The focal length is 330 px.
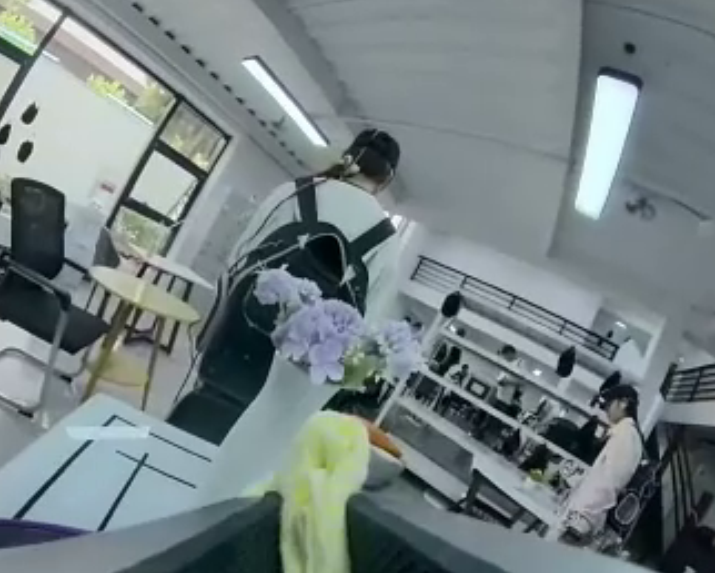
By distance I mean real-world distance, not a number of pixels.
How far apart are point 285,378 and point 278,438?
0.063m

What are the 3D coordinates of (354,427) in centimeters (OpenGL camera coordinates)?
(0.0, -4.6, -10.4)

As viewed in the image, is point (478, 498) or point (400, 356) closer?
point (400, 356)

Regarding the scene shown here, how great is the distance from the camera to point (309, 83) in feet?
9.075

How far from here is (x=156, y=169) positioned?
3.789 meters

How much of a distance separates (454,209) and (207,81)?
3311mm

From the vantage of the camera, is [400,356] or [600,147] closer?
[400,356]

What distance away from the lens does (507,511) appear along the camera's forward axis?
210.2cm

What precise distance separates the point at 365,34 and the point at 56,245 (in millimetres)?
2370

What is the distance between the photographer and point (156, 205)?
395.1cm

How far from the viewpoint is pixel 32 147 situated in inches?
99.31

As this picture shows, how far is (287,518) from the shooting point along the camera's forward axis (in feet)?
0.279

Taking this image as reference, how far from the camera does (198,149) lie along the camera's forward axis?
13.495 ft

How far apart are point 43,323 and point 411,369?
1.611 m

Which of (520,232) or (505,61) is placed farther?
(520,232)

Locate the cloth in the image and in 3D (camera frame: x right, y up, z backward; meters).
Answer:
[309,527], at (-0.013, -0.070, -0.082)

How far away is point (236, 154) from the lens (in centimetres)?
427.6

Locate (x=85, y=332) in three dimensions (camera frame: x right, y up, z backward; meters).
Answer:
(-1.253, -0.180, -1.246)
